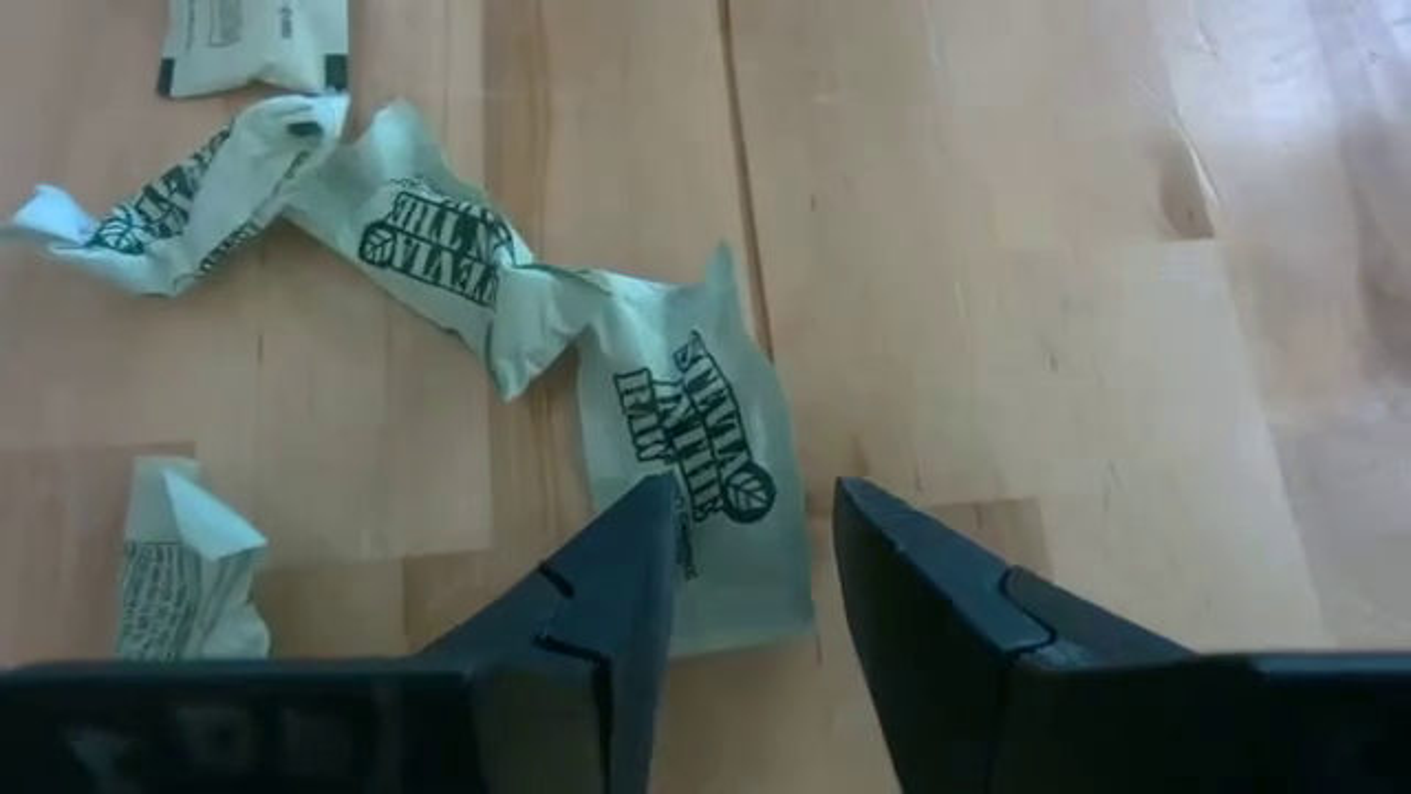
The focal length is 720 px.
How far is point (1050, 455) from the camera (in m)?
0.118
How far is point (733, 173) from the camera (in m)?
0.125
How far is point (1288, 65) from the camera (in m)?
0.141
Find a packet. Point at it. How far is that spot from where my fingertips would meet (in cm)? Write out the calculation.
Where the fingertips would meet: pixel (770, 516), depth: about 10.9 cm
Packet: pixel (237, 43), depth: about 11.7 cm
Forward = object depth - fingertip depth = 11.7 - 10.9 = 0.8 cm
Right of the fingertips: about -8.7 cm
Down from the fingertips: about -7.6 cm
Total distance = sqrt(forward^2 + right^2 + down^2) = sqrt(0.8^2 + (-8.7)^2 + (-7.6)^2) = 11.6 cm
